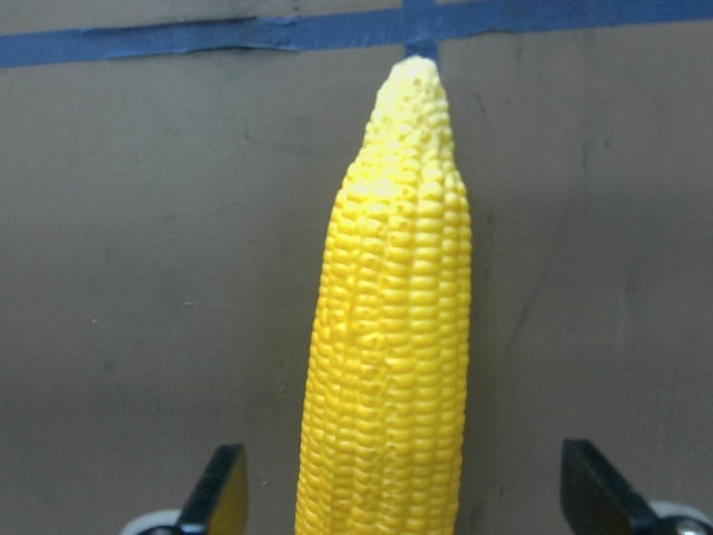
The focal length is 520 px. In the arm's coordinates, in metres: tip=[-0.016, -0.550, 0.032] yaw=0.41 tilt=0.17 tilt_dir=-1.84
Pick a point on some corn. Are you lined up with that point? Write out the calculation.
Corn: at (384, 398)
Spot straight below the gripper: (399, 454)
Error right in the image ≈ -0.003 m
Error up in the image ≈ 0.028 m
Image right, in the arm's axes = (cos(yaw), sin(yaw)) = (cos(0.41), sin(0.41)) = (0.917, 0.399)
Image up, in the arm's axes = (-sin(yaw), cos(yaw)) = (-0.399, 0.917)
Move = error right * image right + error up * image up = -0.003 * (0.917, 0.399) + 0.028 * (-0.399, 0.917) = (-0.014, 0.024) m
Target = tip + move = (-0.016, -0.550) + (-0.014, 0.024) = (-0.030, -0.526) m
Distance to move = sqrt((-0.014)^2 + 0.024^2) = 0.028 m
Lined up (within 0.02 m)? 0.028 >= 0.02, so no
